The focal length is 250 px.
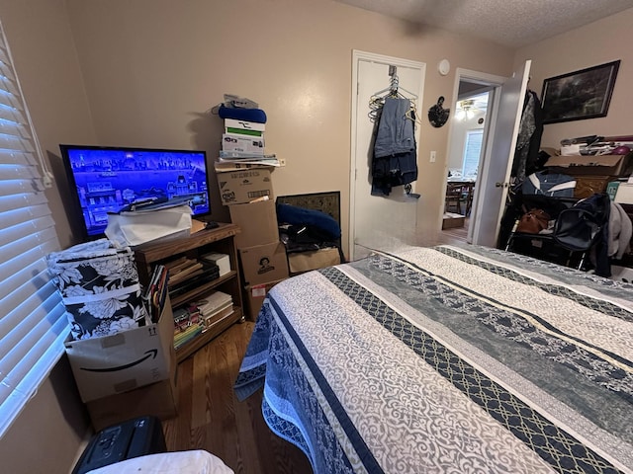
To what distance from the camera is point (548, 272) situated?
1.09m

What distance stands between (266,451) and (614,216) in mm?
2885

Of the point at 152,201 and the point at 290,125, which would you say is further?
the point at 290,125

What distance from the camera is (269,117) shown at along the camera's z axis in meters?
2.09

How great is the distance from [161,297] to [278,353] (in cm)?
68

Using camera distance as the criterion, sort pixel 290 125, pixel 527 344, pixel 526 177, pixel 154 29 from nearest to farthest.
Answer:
pixel 527 344 < pixel 154 29 < pixel 290 125 < pixel 526 177

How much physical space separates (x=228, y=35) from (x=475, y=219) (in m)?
3.44

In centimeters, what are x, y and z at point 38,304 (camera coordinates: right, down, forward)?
(-100, 24, 91)

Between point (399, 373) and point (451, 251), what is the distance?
958 millimetres

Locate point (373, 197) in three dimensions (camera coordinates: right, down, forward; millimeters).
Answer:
(616, -423, 2748)

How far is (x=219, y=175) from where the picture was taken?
1691 mm

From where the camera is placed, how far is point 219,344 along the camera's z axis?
1.68m

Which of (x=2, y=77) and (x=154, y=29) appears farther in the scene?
(x=154, y=29)

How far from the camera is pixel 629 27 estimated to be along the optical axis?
2.25 meters

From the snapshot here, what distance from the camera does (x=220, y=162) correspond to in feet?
5.57

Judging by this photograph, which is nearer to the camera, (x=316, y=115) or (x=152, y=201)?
(x=152, y=201)

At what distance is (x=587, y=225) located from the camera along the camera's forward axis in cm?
209

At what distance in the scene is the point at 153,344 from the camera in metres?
1.04

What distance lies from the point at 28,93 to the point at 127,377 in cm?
123

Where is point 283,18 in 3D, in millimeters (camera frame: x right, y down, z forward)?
(-258, -1706, 1976)

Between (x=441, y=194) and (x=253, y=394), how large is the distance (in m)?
2.88

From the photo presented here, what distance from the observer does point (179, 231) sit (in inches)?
53.2

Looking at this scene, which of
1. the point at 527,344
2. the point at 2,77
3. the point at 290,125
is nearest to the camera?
the point at 527,344
